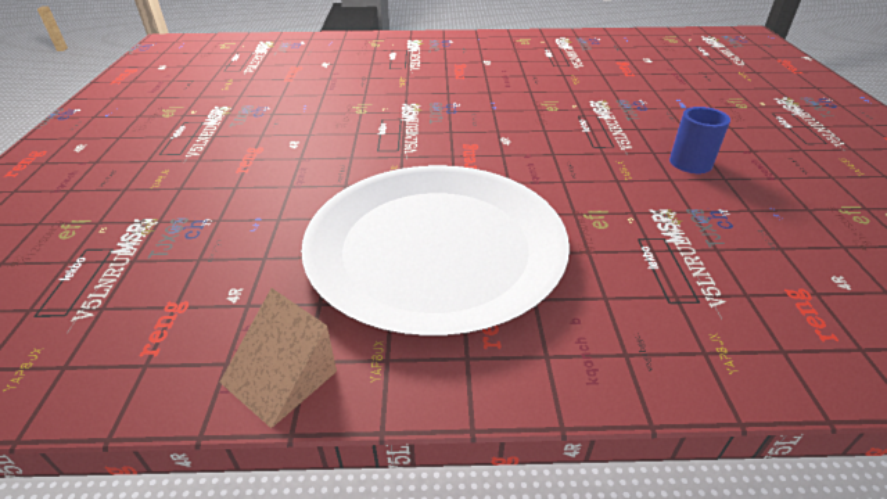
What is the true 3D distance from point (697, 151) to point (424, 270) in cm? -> 28.9 centimetres
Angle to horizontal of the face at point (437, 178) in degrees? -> 25°
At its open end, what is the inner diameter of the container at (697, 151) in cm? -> 3.3 centimetres
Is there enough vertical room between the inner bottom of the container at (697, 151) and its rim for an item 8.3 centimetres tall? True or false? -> false
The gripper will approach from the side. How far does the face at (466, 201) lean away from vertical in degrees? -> 88°
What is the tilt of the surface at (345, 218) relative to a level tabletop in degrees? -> 24°
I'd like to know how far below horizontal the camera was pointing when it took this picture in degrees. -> 40°
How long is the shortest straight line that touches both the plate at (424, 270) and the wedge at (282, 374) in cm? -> 2.9 centimetres
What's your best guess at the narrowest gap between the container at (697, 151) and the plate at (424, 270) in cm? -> 16.0 centimetres
